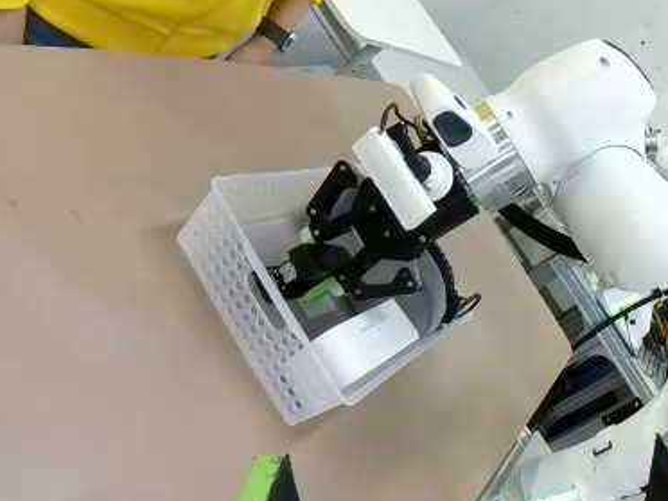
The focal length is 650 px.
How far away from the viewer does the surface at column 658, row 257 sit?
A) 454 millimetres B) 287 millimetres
A
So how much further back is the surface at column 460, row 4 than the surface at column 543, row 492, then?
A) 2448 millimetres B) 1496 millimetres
A
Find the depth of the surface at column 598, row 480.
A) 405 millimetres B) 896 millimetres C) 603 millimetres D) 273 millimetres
B
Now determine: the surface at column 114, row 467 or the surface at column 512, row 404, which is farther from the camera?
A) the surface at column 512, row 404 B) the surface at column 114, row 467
A
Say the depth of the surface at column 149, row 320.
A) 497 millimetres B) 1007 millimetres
A
